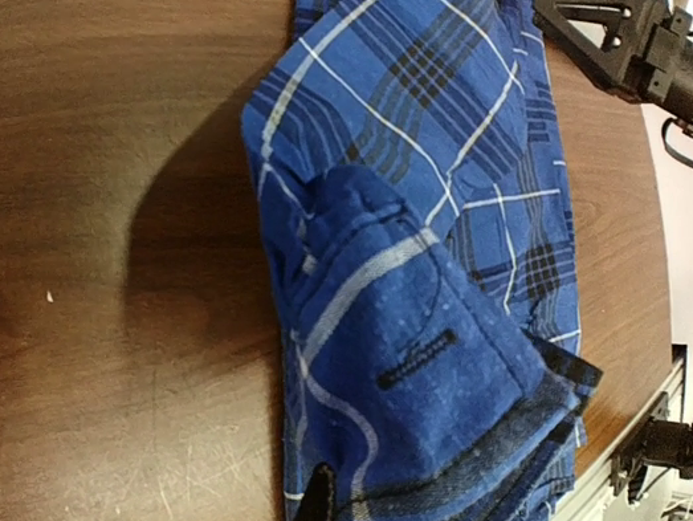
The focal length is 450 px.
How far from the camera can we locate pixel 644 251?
19.87 inches

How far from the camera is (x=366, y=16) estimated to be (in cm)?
23.6

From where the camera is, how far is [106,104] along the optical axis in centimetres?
18.1

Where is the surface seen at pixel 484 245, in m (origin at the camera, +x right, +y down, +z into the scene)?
(0.092, -0.010, 0.290)

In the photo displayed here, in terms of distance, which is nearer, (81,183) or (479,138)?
(81,183)

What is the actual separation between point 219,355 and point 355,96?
0.151 m

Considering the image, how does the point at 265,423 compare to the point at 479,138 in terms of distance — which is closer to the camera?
the point at 265,423

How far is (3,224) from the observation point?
6.08 inches

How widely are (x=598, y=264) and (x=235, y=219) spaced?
0.380 meters

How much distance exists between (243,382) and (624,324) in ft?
1.478

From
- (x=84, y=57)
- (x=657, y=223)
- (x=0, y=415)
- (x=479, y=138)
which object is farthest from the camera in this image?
(x=657, y=223)

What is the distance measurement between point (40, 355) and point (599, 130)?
21.65 inches

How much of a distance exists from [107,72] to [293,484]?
226mm

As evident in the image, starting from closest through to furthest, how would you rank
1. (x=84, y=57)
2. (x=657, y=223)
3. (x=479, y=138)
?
(x=84, y=57) < (x=479, y=138) < (x=657, y=223)

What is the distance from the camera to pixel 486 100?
27.2 centimetres

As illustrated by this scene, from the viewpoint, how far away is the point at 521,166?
335 mm

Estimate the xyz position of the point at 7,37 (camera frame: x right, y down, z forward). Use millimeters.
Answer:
(-163, -106, 152)

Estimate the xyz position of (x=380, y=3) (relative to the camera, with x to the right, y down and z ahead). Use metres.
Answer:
(0.022, -0.157, 0.241)

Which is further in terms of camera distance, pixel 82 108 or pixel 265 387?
pixel 265 387

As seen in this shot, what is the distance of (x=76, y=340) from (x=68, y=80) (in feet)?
0.398

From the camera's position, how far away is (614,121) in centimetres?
47.8

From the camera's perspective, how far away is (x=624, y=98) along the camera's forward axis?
26.8 cm

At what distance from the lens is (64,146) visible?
0.170m
